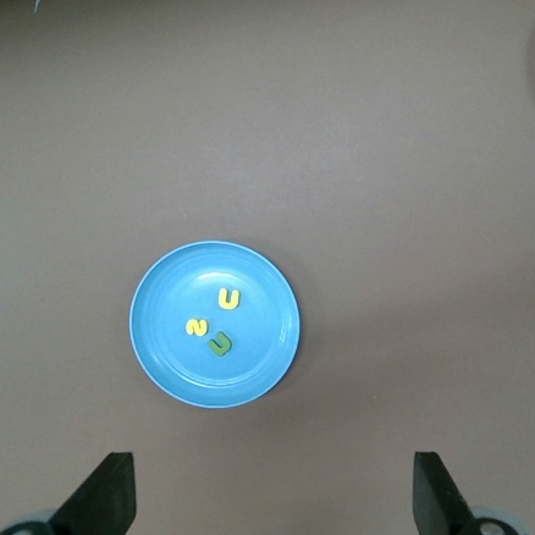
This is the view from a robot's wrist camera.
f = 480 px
Where does the blue plate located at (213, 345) sit, left or right, with respect to the gripper?
=> Left.
What's the camera's distance to the blue plate?
=> 564 millimetres.
